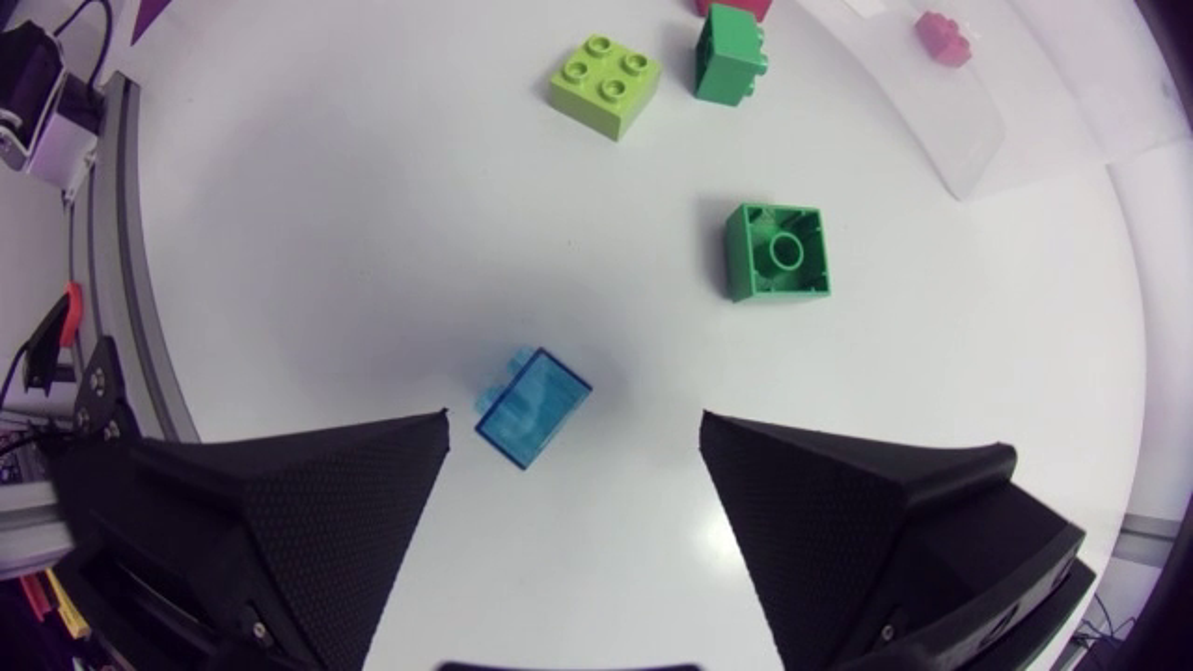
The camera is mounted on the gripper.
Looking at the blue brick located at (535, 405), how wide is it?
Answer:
2.0 cm
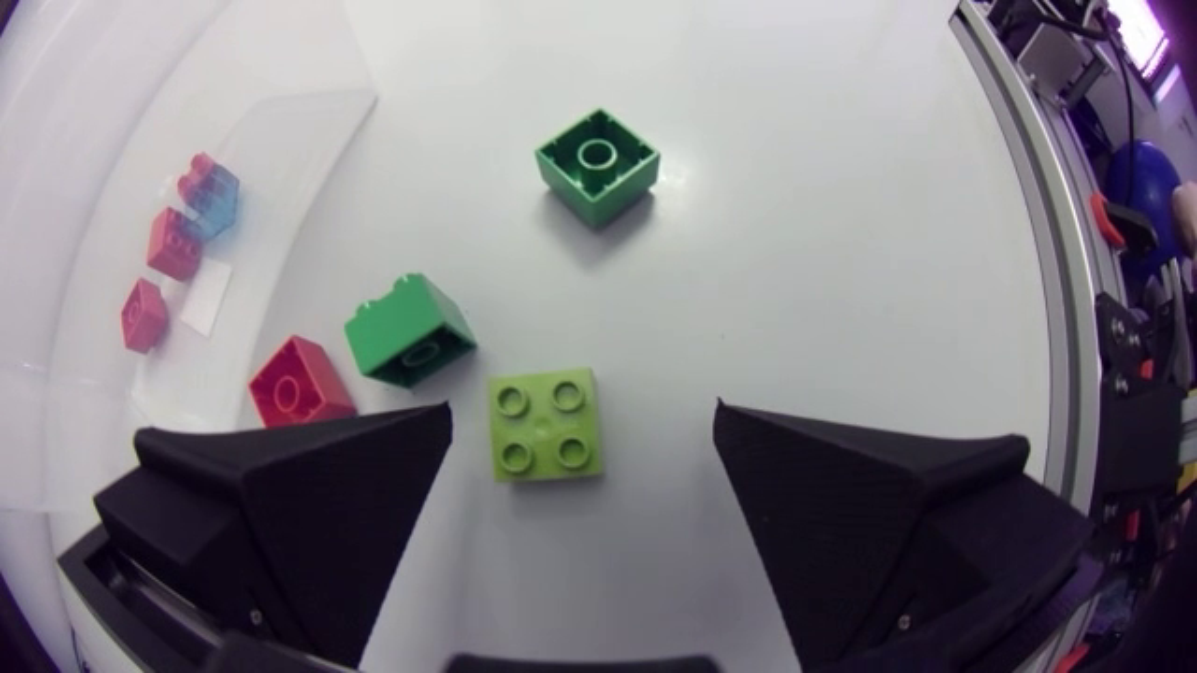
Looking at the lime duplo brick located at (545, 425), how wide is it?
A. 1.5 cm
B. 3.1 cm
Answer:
B
